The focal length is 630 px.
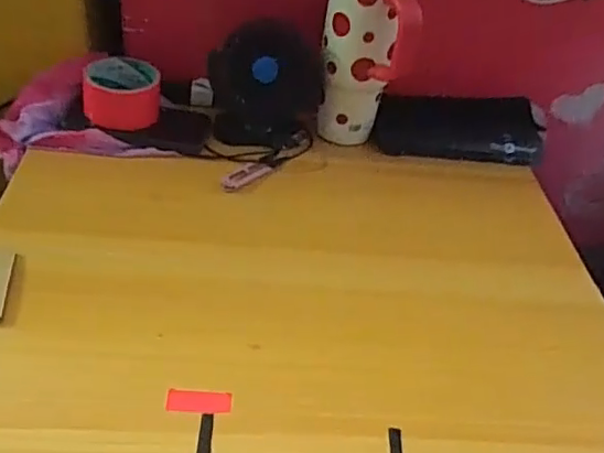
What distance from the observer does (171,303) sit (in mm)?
554

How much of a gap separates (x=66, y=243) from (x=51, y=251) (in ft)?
0.059

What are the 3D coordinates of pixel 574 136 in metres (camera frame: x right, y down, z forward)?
(0.375, -0.125, 0.893)

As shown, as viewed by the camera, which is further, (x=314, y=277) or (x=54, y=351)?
(x=314, y=277)

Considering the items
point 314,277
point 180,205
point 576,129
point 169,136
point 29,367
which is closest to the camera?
point 29,367

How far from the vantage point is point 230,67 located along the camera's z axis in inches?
28.59

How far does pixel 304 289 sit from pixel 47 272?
0.769ft

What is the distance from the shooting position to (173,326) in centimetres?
53.4

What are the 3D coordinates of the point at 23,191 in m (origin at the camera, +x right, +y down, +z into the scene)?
(-0.282, -0.036, 0.626)

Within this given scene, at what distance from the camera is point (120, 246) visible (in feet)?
2.000

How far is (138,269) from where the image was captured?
1.930 ft

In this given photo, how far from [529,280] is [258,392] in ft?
0.886

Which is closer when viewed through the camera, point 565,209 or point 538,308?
point 538,308

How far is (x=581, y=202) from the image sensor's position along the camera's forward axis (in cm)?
94.4

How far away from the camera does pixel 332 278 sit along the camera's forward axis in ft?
1.922

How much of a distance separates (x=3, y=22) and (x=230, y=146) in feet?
1.461

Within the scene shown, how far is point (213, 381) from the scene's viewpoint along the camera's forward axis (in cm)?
49.4

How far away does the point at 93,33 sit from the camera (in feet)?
2.531

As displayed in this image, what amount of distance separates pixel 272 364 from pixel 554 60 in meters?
0.556

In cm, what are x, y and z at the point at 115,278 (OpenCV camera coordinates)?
(-17.3, 4.8, 57.5)

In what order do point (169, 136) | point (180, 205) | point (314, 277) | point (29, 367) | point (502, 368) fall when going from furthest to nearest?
point (169, 136)
point (180, 205)
point (314, 277)
point (502, 368)
point (29, 367)

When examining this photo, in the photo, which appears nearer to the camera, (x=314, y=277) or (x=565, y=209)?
(x=314, y=277)

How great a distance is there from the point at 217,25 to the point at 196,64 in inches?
2.11
